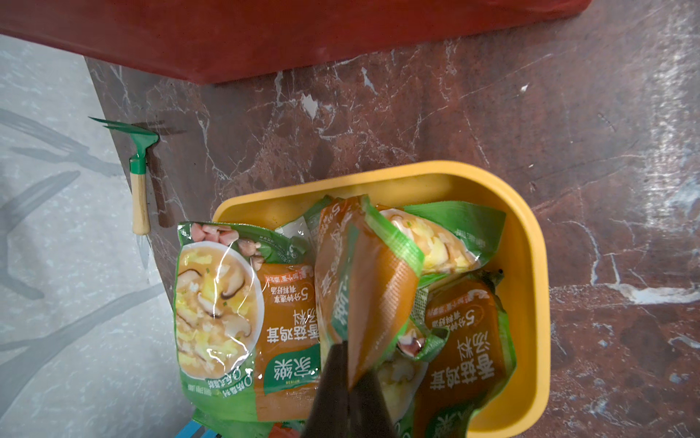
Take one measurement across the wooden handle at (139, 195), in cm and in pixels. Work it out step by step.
True span ≈ 8.4 cm
Opposite edges: (139, 174), (141, 234)
Span in the image = sqrt((141 - 139)^2 + (234 - 174)^2) = 60 px
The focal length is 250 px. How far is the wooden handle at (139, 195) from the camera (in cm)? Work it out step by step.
Distance = focal length * true span / span in the image = 250 * 8.4 / 60 = 35.0 cm
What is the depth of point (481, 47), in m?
0.15
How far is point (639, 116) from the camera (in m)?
0.13
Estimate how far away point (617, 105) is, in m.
0.13
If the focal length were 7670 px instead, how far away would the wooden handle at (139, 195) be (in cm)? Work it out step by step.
Distance = focal length * true span / span in the image = 7670 * 8.4 / 60 = 1073.8 cm
